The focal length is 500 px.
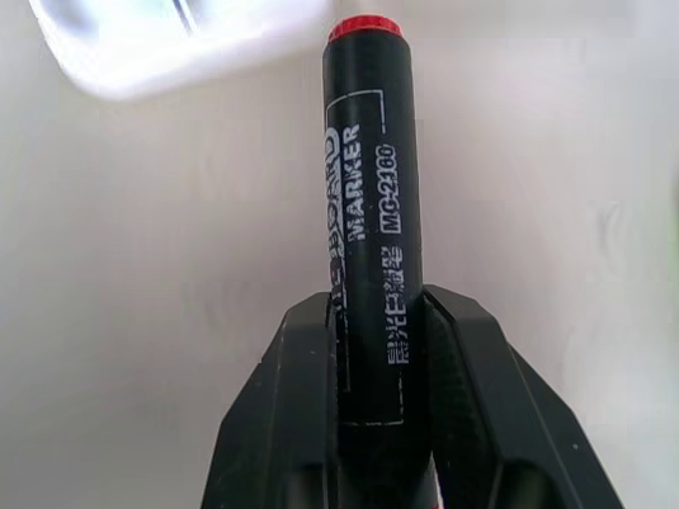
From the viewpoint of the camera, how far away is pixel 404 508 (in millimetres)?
80

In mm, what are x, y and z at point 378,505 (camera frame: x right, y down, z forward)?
(6, 41, 80)

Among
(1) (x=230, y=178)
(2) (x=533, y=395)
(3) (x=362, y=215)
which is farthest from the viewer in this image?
(1) (x=230, y=178)

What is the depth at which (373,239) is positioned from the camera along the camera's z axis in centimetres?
8.6

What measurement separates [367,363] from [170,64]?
107mm

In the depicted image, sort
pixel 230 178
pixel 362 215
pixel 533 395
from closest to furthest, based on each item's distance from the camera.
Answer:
pixel 533 395 → pixel 362 215 → pixel 230 178

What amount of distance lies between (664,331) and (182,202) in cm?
13.9

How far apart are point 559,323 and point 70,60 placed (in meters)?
0.154

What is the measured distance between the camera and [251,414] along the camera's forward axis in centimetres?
6.3

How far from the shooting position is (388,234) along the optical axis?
87mm

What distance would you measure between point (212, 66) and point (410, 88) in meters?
0.072

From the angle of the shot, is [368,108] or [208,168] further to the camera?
[208,168]

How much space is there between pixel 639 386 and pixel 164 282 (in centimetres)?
12.9

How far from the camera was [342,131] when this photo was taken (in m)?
0.091

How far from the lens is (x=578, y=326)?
5.43 inches

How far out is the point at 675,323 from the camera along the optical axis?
142mm

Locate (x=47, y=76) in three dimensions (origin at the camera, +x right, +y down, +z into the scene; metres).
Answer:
(-0.081, -0.050, 0.138)

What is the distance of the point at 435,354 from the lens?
79 mm

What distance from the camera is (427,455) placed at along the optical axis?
0.081 meters

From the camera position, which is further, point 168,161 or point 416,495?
point 168,161

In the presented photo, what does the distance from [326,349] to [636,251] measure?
0.119 m

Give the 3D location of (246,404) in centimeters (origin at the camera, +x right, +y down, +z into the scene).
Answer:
(-1.2, 1.9, 6.4)
